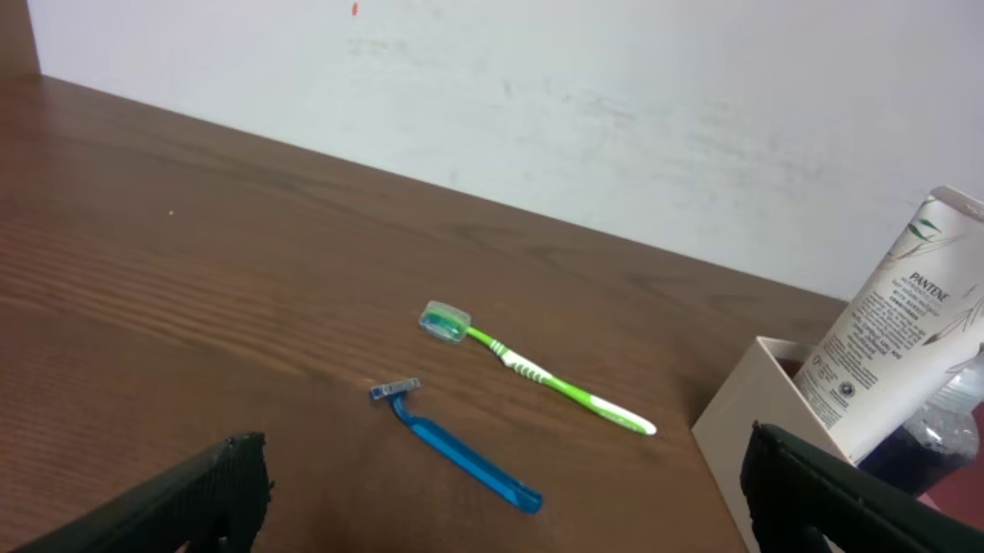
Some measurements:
Query: To get the toothbrush located at <446, 321> sharp after focusing on the white tube located at <907, 332>, would the focus have to move farther out?
Result: yes
Query: If the two objects switched spots, which would shift left in the camera's view, the toothbrush located at <446, 321> or the white tube located at <907, 332>?
Result: the white tube
Query: From the camera's view, does putting your hand on the right side of the white tube located at <907, 332> and pushing move the white tube located at <907, 332> toward the toothbrush located at <446, 321>?
Result: yes
Query: In a camera coordinate system whose z axis points into the scene, would the white tube located at <907, 332> sit at a higher z than the toothbrush located at <446, 321>?
Result: no
